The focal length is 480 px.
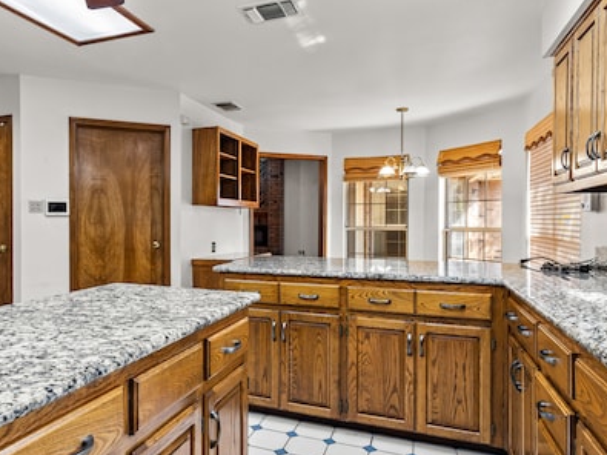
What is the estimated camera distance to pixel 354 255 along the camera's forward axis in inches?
271

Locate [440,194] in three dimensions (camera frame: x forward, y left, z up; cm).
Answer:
(641, -169, 42)

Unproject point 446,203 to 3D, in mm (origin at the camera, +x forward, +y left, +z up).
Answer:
(6389, -1757, 303)

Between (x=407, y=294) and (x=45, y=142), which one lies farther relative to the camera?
(x=45, y=142)

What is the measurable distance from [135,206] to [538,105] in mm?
3640

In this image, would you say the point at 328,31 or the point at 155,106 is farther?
the point at 155,106

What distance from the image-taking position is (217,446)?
1461 millimetres

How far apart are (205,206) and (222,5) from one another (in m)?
2.69

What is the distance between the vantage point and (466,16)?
2.95 m

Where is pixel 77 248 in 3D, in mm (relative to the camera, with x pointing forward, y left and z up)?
(3889, 1942, -179)

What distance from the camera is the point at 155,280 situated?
4287 mm

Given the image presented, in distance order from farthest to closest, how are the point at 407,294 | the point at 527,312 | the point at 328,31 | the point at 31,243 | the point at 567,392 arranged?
the point at 31,243 → the point at 328,31 → the point at 407,294 → the point at 527,312 → the point at 567,392

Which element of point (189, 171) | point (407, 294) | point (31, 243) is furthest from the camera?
point (189, 171)

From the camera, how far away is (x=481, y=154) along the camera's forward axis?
5577 millimetres

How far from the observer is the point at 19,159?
3.61 m

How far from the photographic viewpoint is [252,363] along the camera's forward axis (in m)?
2.89

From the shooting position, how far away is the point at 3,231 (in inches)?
145

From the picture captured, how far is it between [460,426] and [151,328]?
199cm

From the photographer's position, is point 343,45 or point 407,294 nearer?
point 407,294

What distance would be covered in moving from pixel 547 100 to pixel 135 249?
3.68 metres

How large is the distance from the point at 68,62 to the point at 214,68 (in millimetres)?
1124

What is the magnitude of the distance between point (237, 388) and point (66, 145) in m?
3.08

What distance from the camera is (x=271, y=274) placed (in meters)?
2.78
